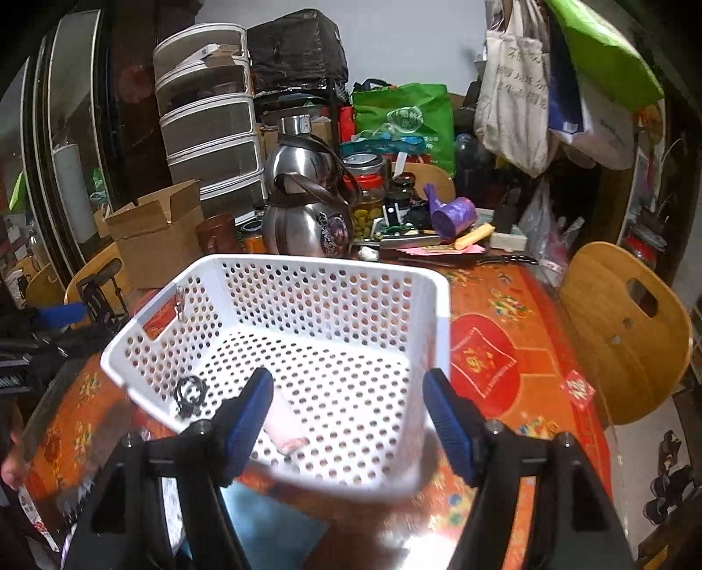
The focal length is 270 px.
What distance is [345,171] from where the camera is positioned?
377mm

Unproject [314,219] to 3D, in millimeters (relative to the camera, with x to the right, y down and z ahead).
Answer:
(-50, -124, 392)

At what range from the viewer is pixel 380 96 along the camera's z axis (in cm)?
78.2

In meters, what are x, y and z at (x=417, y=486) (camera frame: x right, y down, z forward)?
(0.034, 0.090, 0.105)

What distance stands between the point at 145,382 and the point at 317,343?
221 mm

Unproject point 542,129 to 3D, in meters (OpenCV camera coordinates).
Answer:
(0.467, -0.413, 0.416)

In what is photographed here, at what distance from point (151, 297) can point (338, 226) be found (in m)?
0.440

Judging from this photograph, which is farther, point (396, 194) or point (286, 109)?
point (286, 109)

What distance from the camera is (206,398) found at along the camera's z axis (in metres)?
0.278

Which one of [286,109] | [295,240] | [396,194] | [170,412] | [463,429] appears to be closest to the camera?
[463,429]

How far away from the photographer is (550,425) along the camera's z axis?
21.8 centimetres

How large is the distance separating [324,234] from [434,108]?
779 millimetres

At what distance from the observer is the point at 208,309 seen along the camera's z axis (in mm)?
333

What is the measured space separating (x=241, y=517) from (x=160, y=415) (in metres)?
0.098

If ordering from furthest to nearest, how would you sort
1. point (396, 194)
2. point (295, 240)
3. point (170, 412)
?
point (396, 194)
point (295, 240)
point (170, 412)

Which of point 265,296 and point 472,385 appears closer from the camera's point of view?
point 472,385

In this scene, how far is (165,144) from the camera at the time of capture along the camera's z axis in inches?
17.76

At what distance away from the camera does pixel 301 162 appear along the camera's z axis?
14.00 inches

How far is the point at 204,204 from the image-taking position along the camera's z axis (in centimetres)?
50.9

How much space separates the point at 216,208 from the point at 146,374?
1.385ft

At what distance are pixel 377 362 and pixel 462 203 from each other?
0.398m

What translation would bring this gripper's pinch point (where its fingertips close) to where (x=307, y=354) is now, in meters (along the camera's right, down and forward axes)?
(-0.051, 0.030, 0.199)

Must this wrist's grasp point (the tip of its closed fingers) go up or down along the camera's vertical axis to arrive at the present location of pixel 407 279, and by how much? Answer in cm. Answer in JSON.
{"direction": "up", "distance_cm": 5.8}

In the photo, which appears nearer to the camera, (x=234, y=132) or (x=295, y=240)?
(x=295, y=240)

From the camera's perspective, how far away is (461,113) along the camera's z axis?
0.821 metres

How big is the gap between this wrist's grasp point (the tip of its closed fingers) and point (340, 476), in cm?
14.4

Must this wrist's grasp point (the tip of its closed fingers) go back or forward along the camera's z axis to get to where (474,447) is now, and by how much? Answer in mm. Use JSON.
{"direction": "back", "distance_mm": 65}
